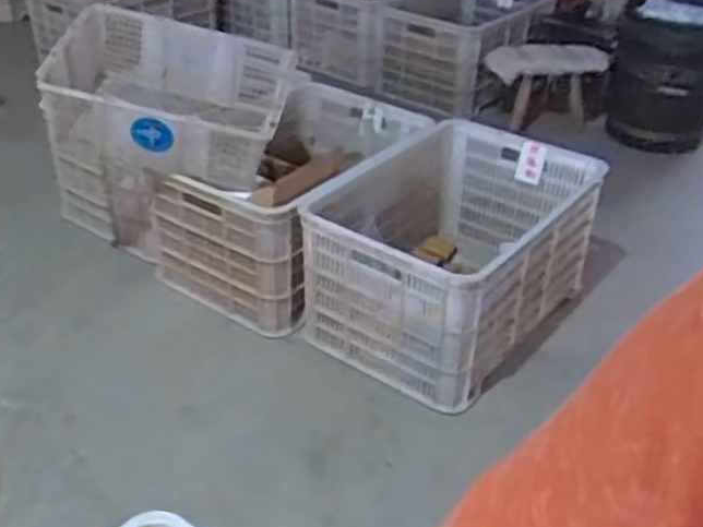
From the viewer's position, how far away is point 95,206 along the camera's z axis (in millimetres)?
2159

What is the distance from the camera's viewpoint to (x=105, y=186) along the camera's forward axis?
214.5 centimetres

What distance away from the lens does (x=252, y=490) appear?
143.2 cm

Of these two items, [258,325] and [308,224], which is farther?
[258,325]

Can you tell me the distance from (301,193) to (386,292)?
294mm

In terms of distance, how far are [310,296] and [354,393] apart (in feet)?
0.75

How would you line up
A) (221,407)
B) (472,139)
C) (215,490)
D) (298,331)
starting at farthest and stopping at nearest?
(472,139)
(298,331)
(221,407)
(215,490)

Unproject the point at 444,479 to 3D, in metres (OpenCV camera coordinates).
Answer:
(0.170, 0.393, 1.511)

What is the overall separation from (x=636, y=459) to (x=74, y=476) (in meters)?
1.34

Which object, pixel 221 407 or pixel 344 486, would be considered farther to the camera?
pixel 221 407

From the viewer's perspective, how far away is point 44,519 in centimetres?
136.7

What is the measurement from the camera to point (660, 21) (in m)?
2.65

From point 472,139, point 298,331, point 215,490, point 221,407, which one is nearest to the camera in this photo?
point 215,490

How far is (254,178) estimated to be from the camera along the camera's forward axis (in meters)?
1.82

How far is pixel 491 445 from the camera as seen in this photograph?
1.57 m

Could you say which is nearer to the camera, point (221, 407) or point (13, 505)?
point (13, 505)

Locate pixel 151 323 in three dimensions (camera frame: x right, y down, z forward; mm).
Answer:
(-454, 136, 1874)

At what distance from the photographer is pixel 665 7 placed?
8.752 ft

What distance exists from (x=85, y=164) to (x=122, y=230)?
9.83 inches

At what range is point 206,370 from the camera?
1.72m

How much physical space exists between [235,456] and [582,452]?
4.082ft

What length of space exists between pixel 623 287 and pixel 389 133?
704 millimetres

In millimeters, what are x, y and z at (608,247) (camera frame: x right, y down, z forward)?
(676, -43, 2184)
